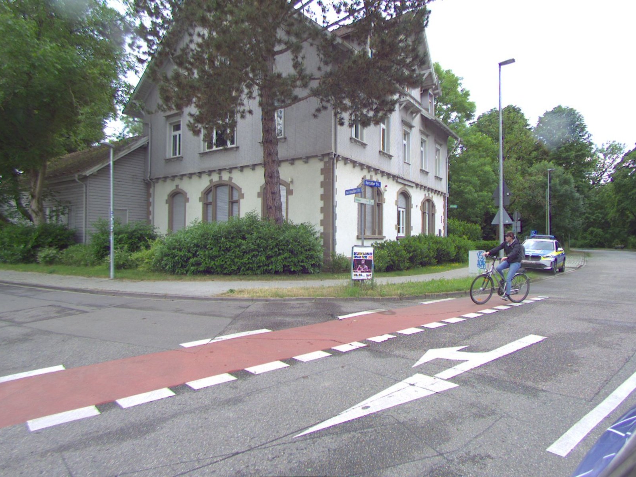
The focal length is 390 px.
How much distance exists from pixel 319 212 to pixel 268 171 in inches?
125

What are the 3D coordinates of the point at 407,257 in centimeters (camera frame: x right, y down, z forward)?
(387, 80, 1730)

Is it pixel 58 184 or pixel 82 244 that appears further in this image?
pixel 58 184

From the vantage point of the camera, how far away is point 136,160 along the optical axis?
75.5 feet

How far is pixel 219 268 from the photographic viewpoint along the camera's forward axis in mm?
13372

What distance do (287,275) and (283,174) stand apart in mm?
5732

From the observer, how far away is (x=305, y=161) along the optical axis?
1693 cm

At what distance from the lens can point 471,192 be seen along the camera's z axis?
121 feet

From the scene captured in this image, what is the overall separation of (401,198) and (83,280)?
16714 mm

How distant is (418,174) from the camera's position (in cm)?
2460

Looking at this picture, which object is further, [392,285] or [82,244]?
[82,244]

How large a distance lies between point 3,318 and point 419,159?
2205 centimetres

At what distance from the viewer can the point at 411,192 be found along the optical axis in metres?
23.8

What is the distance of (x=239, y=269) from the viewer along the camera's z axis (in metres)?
13.6

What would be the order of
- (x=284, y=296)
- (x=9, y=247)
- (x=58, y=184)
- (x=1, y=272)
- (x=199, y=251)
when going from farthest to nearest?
(x=58, y=184) → (x=9, y=247) → (x=1, y=272) → (x=199, y=251) → (x=284, y=296)

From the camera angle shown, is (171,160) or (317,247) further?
(171,160)

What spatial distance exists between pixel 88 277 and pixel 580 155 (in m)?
62.9

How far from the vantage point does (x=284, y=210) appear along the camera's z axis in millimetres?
17838

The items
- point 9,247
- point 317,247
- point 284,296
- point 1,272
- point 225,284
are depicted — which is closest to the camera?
point 284,296

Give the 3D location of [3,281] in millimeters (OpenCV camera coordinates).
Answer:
(-10856, 1432, 13218)

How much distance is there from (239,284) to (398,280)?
543cm

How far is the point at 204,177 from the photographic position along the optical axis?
2063 cm

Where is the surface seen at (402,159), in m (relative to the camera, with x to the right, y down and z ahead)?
(4.74, -4.26, 22.33)
